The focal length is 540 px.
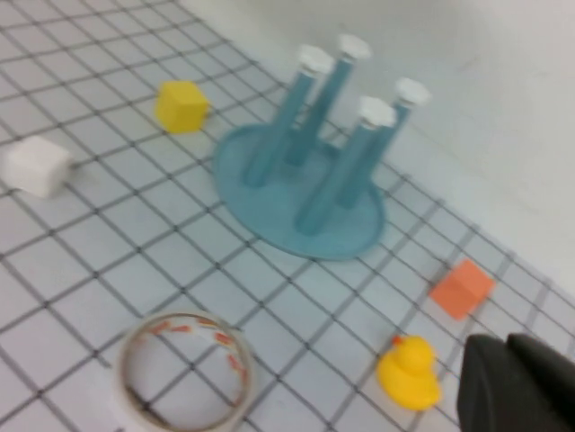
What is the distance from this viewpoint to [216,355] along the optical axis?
0.372 metres

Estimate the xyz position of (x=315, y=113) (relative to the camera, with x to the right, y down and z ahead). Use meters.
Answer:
(0.033, -0.102, 0.509)

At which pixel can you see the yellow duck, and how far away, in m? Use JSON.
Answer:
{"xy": [409, 371], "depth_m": 0.397}

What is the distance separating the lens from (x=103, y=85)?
535 millimetres

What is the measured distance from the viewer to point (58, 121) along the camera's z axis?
0.477 m

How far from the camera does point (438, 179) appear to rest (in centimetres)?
60.8

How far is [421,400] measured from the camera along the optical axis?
1.304 ft

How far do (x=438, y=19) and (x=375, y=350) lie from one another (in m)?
0.331

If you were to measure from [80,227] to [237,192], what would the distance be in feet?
0.475

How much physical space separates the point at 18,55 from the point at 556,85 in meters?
0.505

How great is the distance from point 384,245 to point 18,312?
0.322 m

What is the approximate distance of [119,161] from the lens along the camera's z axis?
47.0 centimetres

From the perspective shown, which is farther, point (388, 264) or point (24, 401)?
point (388, 264)

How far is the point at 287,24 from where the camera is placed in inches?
24.78

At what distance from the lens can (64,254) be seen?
384 mm

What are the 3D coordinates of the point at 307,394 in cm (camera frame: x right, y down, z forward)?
(1.9, 12.0, 38.1)

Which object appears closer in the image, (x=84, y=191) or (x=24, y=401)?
(x=24, y=401)

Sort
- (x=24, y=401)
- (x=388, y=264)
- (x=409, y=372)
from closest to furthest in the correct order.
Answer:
(x=24, y=401) → (x=409, y=372) → (x=388, y=264)
